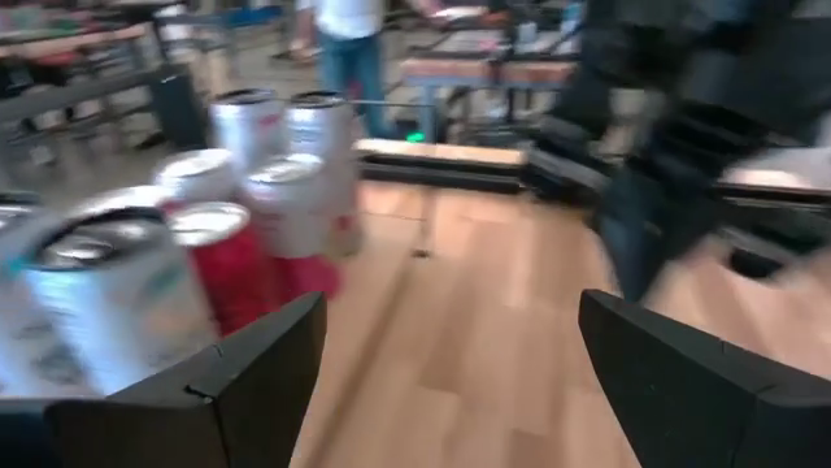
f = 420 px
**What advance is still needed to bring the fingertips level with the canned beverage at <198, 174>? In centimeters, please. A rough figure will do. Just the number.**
23

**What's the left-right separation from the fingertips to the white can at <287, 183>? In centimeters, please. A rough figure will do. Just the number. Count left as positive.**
11

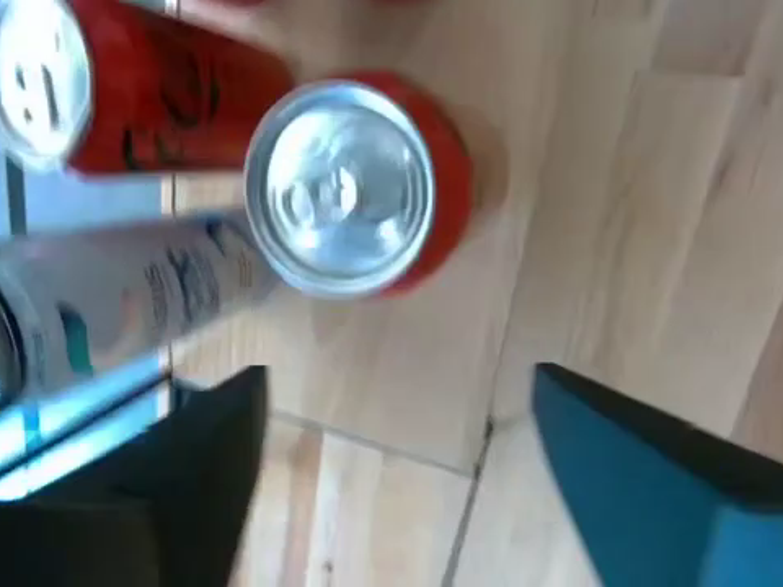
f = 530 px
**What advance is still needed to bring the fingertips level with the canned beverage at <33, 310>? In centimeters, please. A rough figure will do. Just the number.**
5

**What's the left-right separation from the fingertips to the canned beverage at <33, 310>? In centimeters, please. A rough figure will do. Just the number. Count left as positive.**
11

